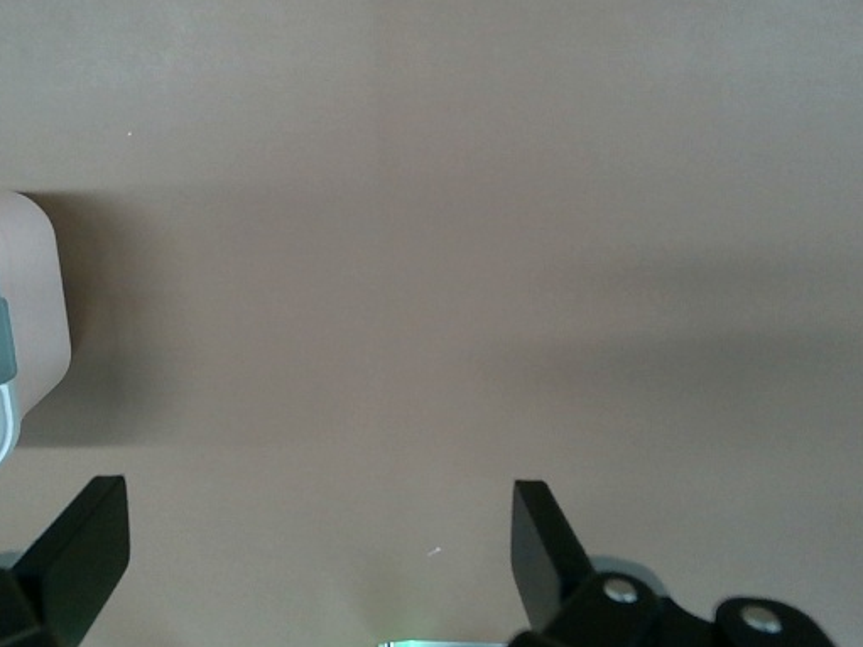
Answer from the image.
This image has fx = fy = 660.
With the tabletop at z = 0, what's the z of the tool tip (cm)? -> 43.0
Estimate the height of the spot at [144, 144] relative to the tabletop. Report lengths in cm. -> 0.0
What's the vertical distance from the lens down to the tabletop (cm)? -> 57.7
